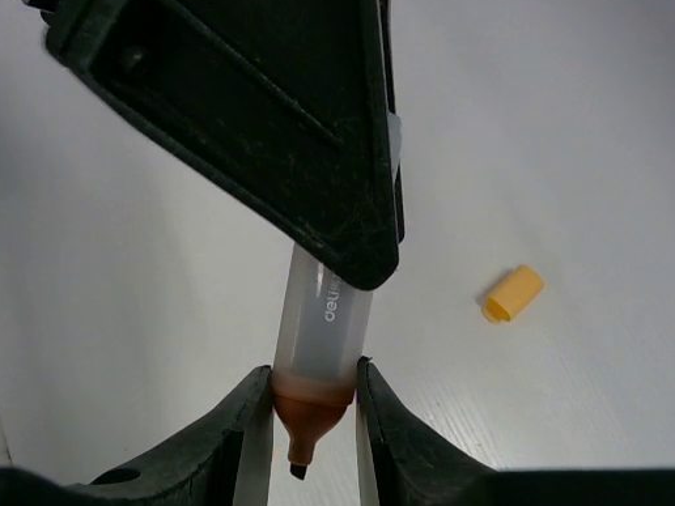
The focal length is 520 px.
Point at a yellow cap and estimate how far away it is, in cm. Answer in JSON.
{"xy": [521, 285], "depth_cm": 35.8}
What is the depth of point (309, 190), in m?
0.120
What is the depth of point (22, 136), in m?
0.366
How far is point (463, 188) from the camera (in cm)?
39.5
